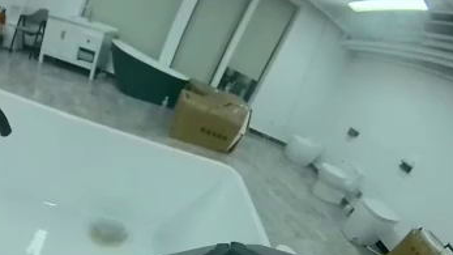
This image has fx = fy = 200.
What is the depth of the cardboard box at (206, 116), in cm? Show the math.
True size ~ 86.5 cm
Edge pixels: (177, 106), (246, 130)
Size in the image = sqrt((246 - 177)**2 + (130 - 106)**2) = 73 px
Distance = focal length * true size / size in the image = 200 * 86.5 / 73 = 237.0 cm
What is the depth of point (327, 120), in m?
3.846
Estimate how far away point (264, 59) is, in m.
3.620
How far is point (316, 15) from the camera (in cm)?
323.7
